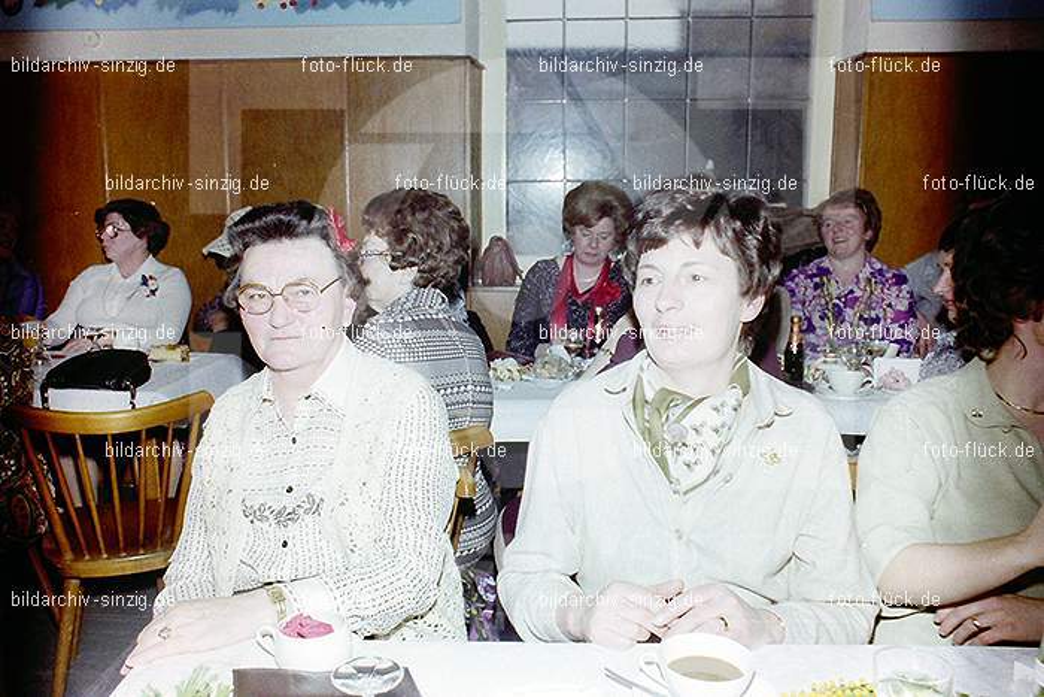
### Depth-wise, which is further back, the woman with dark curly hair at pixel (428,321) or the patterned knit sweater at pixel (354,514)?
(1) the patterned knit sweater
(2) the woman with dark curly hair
(2) the woman with dark curly hair

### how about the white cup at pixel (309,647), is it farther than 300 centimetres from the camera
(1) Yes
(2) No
(2) No

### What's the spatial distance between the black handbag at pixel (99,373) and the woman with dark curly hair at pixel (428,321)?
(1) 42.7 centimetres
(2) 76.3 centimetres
(2) 76.3 centimetres

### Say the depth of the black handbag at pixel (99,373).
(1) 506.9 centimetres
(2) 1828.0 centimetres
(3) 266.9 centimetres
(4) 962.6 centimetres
(3) 266.9 centimetres

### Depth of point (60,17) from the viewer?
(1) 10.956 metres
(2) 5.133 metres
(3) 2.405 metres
(3) 2.405 metres

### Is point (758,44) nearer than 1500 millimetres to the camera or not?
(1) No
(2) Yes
(1) No

